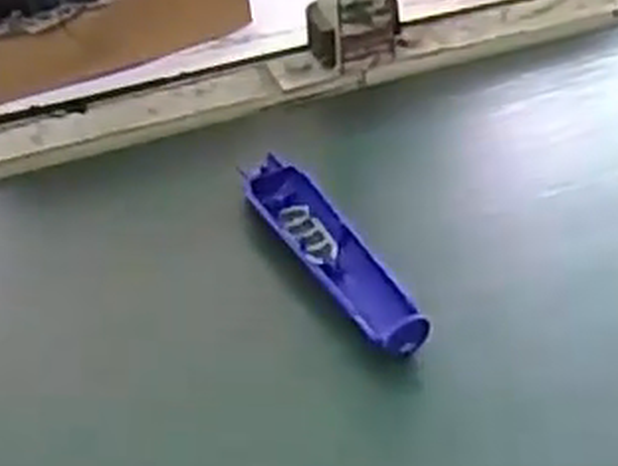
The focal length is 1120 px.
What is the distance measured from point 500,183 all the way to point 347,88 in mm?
137

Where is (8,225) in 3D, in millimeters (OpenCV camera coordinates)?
(-186, -5, 689)

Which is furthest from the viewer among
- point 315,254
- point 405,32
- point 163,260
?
point 405,32

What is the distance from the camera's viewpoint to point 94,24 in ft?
2.392

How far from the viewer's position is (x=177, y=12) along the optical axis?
753 millimetres

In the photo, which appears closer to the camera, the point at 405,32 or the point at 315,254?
the point at 315,254

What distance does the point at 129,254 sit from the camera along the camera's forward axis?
2.333ft

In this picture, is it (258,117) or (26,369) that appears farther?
(258,117)

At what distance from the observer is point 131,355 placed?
701 millimetres

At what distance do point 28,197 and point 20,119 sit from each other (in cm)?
6.5

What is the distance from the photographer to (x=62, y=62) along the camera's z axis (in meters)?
0.731

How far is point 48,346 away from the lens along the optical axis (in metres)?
0.672

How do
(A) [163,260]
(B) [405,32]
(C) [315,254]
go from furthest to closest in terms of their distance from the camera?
(B) [405,32]
(A) [163,260]
(C) [315,254]

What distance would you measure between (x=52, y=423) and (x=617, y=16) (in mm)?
483

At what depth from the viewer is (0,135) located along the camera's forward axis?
2.392 ft

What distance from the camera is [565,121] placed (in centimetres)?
73.6

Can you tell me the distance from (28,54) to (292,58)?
18.0 centimetres

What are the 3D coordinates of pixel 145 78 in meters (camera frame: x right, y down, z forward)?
(-0.112, -0.106, 0.766)

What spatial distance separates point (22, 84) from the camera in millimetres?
727

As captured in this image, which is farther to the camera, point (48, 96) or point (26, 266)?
point (48, 96)

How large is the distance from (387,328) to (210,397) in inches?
7.42

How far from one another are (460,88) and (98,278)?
27.9 cm

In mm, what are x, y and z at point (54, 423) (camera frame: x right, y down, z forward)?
(-152, 114, 668)
